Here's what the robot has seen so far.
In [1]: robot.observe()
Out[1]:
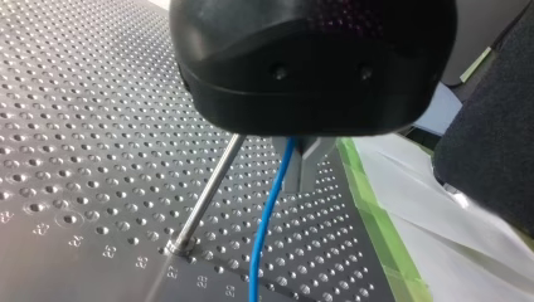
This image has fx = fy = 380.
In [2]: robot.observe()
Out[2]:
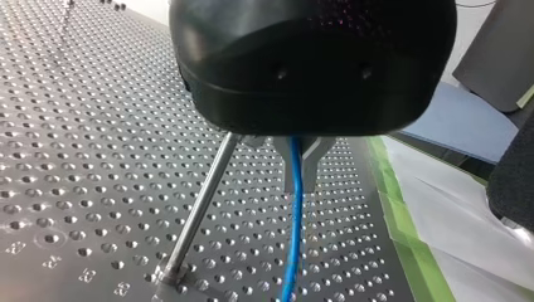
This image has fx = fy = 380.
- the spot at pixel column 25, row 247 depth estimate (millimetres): 208
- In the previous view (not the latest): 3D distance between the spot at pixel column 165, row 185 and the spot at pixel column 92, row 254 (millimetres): 97
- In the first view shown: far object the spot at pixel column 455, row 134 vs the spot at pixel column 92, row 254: spot at pixel column 455, row 134
